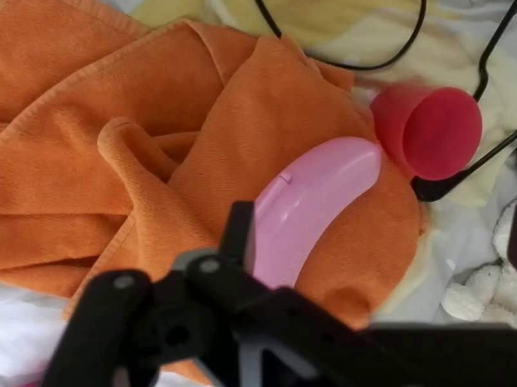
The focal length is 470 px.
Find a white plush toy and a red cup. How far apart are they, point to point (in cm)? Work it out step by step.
White plush toy: at (494, 299), depth ≈ 54.7 cm
Red cup: at (428, 116), depth ≈ 38.4 cm
Gap in the image plane ≈ 22.9 cm
Depth gap = 54.7 − 38.4 = 16.3 cm
Distance = √(gap in the image plane² + depth gap²) = √(22.9² + 16.3²) = 28.1 cm
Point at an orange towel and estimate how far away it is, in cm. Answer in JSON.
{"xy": [114, 126], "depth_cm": 33.6}
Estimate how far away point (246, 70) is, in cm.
36.0
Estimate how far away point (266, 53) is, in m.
0.356
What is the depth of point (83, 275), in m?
0.395
